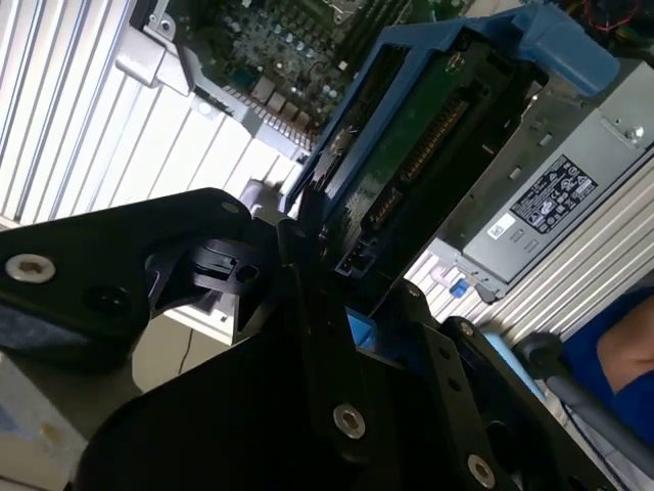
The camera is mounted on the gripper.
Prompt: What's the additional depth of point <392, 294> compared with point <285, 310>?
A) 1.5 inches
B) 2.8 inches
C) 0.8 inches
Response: A

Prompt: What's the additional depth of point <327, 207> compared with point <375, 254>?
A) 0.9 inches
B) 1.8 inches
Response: A

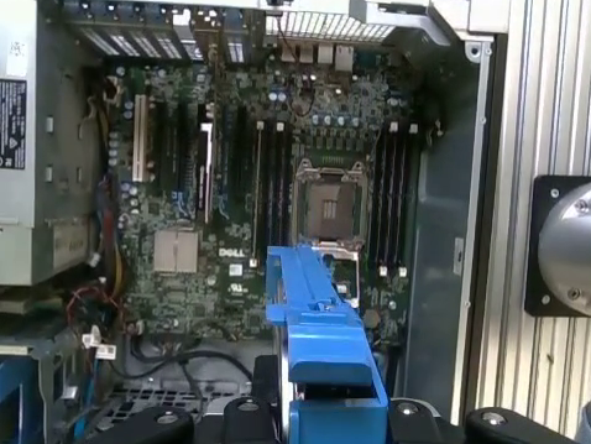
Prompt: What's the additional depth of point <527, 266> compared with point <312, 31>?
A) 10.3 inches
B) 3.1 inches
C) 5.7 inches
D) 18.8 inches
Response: C

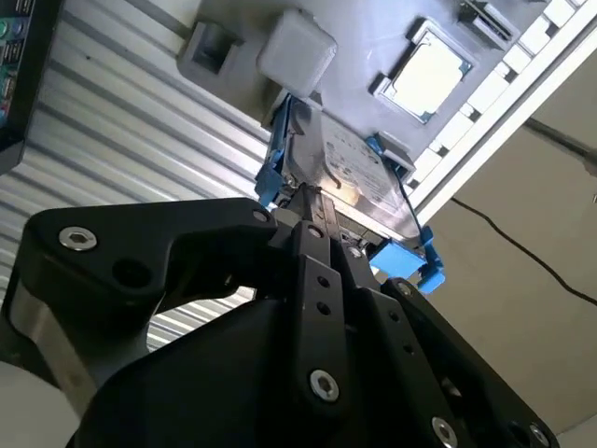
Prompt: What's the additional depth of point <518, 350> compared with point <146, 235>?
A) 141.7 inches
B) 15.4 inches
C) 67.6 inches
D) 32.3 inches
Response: C

